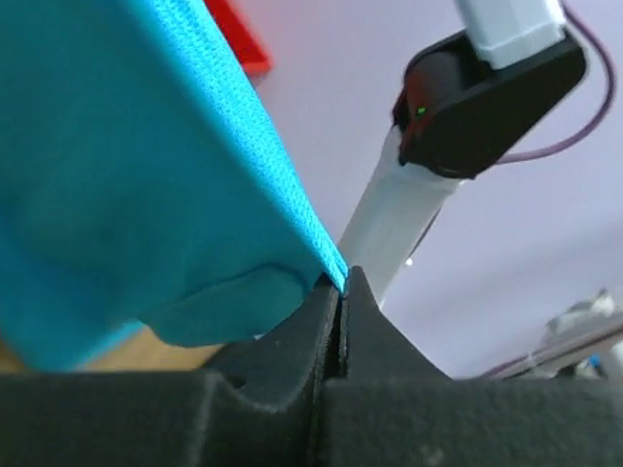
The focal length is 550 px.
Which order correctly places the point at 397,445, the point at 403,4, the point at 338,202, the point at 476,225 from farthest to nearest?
the point at 338,202 → the point at 476,225 → the point at 403,4 → the point at 397,445

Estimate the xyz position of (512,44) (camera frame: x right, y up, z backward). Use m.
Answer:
(0.120, 0.113, -0.316)

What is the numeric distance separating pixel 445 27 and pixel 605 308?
47.2cm

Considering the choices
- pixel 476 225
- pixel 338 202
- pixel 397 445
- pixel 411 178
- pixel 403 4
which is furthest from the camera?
pixel 338 202

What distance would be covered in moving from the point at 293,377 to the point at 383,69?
78.7 cm

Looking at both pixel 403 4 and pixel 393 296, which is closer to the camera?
pixel 403 4

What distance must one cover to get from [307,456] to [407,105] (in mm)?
347

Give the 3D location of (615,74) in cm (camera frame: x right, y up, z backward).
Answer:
(41.5, 21.8, -70.8)

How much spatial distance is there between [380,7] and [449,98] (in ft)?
1.686

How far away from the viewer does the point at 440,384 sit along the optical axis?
1.32 inches

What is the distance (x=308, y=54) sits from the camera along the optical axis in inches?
33.25

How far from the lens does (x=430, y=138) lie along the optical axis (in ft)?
1.148

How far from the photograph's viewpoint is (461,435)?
0.103ft

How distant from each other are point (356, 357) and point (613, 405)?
0.057 m

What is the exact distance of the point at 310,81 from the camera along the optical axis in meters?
0.855

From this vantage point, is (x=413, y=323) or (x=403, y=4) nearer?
(x=403, y=4)

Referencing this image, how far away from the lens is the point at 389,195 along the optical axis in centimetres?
40.9

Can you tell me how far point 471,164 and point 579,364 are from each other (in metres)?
0.572

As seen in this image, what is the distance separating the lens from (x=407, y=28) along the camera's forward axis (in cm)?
78.3

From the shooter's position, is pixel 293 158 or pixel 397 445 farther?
pixel 293 158

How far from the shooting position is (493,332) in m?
0.870

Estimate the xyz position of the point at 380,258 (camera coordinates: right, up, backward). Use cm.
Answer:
(5.8, -2.1, -45.8)

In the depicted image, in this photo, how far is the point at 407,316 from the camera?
36.03 inches
